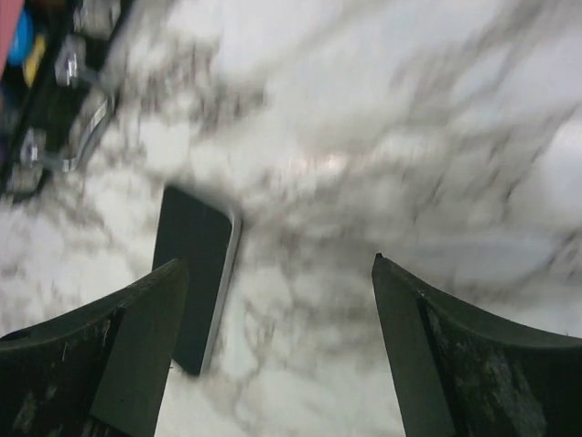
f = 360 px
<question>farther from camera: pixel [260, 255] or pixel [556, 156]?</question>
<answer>pixel [260, 255]</answer>
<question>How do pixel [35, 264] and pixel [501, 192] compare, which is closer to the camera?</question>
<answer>pixel [501, 192]</answer>
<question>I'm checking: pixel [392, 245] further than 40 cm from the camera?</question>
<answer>No</answer>
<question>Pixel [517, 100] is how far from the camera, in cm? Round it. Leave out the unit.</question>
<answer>15</answer>
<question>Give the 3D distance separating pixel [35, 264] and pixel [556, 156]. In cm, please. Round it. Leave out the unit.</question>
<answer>49</answer>
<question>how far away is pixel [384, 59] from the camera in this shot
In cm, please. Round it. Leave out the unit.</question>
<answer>18</answer>
